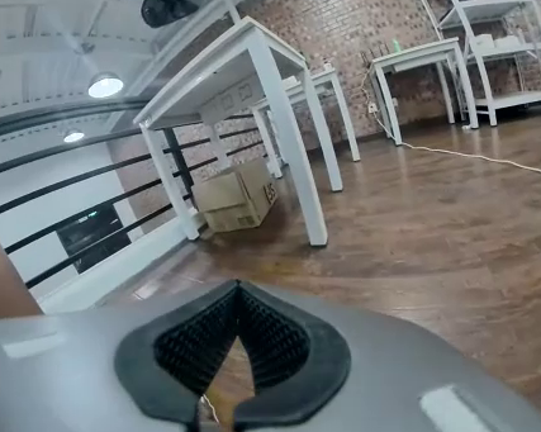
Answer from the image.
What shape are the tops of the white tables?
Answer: Flat and rectangular
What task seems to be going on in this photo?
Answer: No clear task is visible; the gripper is empty and held low in a room with tables.
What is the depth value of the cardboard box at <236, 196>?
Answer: That's 86.0 cm.
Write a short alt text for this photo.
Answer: A tilted, low view past a gripper shows white tables and a cardboard box on a wooden floor, with a brick wall behind.
